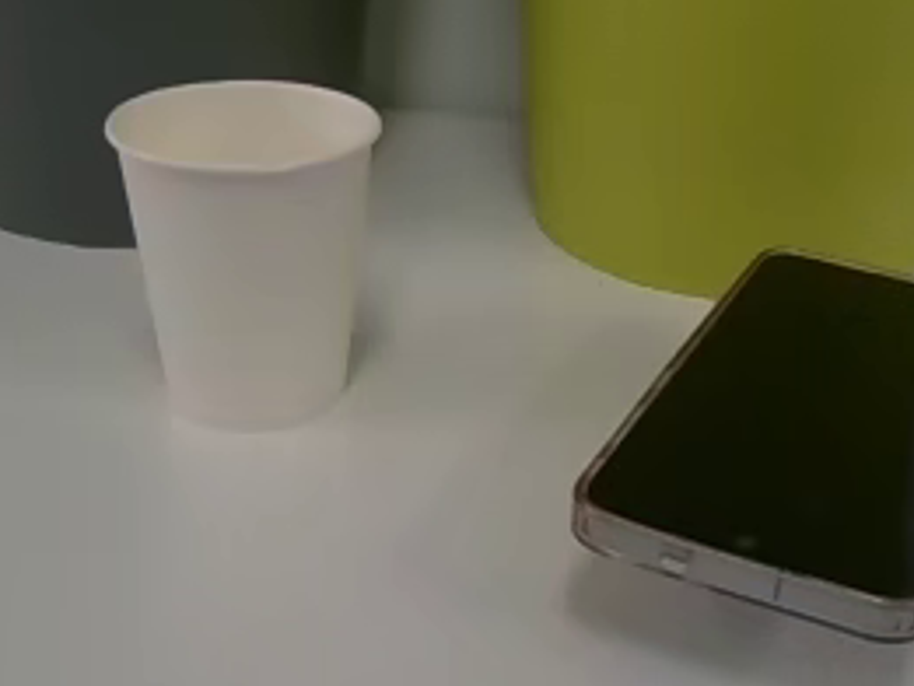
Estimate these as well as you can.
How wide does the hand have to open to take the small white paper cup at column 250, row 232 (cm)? 5.7 centimetres
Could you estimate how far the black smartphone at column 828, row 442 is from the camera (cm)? 32.5 centimetres
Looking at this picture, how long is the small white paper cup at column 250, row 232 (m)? 0.100 metres
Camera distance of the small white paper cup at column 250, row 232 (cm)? 35.0 centimetres
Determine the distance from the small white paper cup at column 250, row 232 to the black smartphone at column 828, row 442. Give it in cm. 15.3 centimetres
